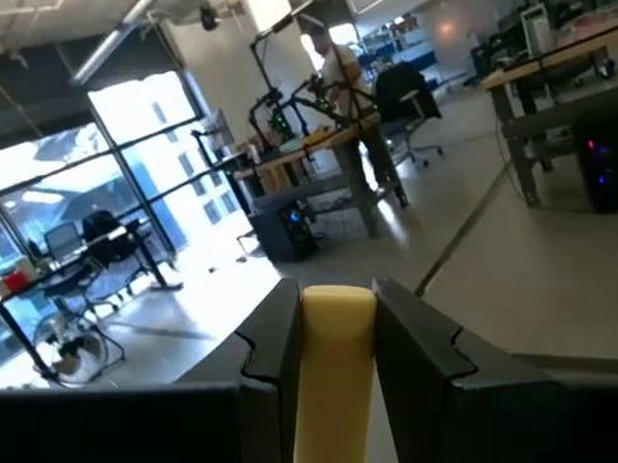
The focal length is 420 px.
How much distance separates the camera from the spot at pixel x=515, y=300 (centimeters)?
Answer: 192.1 centimeters
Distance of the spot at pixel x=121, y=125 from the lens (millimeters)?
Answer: 4664 millimeters
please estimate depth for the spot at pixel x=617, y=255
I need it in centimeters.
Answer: 189.5 centimeters
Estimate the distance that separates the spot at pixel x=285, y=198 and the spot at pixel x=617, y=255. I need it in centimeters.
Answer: 235.9 centimeters
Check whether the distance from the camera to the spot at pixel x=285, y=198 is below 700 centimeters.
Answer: Yep
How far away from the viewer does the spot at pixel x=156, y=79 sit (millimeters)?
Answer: 4886 millimeters
